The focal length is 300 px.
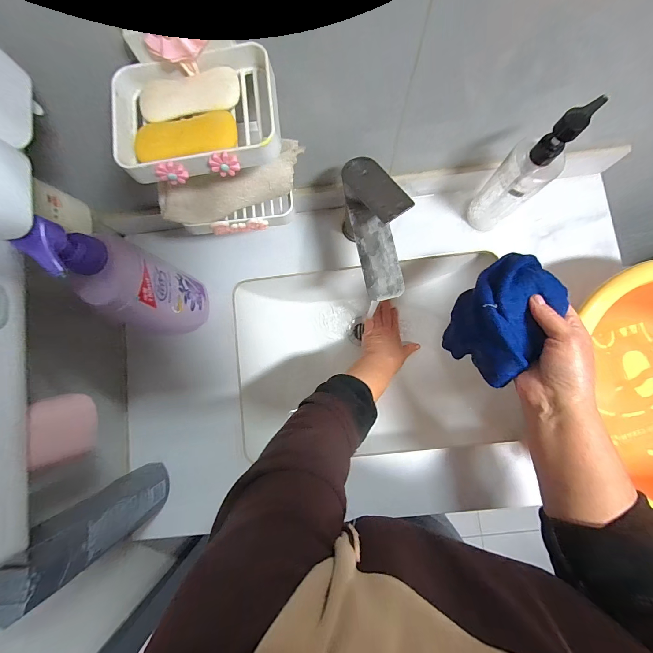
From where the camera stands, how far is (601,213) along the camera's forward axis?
0.463 m

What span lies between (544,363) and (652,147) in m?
1.128

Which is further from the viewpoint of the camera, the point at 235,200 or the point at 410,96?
the point at 410,96

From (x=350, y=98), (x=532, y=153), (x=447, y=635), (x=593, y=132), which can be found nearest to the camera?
(x=447, y=635)

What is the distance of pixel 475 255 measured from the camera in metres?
0.512

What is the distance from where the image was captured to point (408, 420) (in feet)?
1.776

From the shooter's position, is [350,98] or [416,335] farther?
[416,335]

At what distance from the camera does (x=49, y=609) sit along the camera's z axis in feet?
1.104

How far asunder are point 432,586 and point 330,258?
41.7 cm

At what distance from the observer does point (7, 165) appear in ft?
0.672

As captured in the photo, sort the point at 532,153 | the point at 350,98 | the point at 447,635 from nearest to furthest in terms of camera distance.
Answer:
the point at 447,635, the point at 532,153, the point at 350,98

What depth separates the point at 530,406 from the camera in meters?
0.308

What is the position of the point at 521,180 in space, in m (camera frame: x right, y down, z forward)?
(0.235, -0.175, 0.358)

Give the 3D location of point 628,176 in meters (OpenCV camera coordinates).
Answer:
(0.991, -0.494, 0.978)

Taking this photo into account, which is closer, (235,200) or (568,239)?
(235,200)

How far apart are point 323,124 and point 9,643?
26.95 inches

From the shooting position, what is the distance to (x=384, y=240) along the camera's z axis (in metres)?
0.366

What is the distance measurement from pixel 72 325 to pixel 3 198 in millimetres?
254

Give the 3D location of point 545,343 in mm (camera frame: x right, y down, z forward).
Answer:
(222, 17, 301)

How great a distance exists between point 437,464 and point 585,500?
0.656 feet

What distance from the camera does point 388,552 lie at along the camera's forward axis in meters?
0.242

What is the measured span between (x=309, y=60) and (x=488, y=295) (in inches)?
14.29

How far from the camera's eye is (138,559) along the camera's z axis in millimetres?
452
